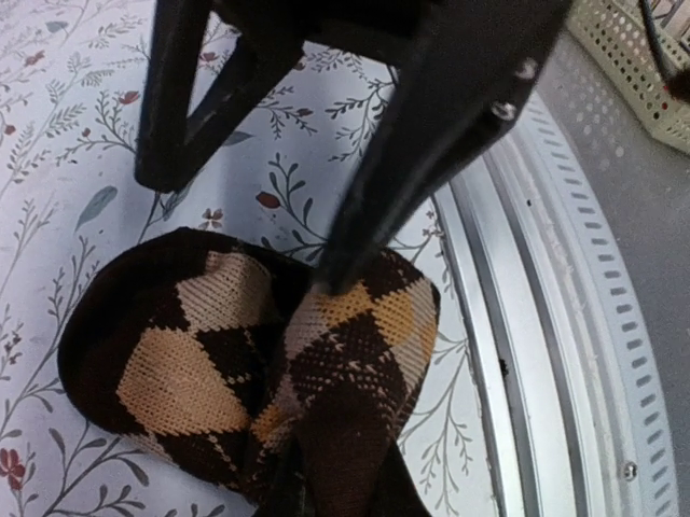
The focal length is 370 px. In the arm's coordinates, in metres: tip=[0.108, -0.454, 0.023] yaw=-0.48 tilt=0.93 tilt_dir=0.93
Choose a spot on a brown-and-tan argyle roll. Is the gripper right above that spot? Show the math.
Brown-and-tan argyle roll: pixel (202, 352)
Spot straight below the gripper: (342, 439)
Gap right in the image ~ -0.042 m
Gap up in the image ~ 0.023 m
Image right, in the arm's axes = (cos(yaw), sin(yaw)) = (cos(-0.48), sin(-0.48)) = (0.887, -0.462)
Image up, in the arm's axes = (-sin(yaw), cos(yaw)) = (0.462, 0.887)
Move = gap right * image right + gap up * image up = -0.042 * (0.887, -0.462) + 0.023 * (0.462, 0.887) = (-0.027, 0.040) m
Target = tip + move = (0.108, -0.454) + (-0.027, 0.040) = (0.081, -0.414) m
Length of the move = sqrt((-0.027)**2 + 0.040**2) = 0.048 m
Lined up (within 0.02 m)? 0.048 >= 0.02, so no
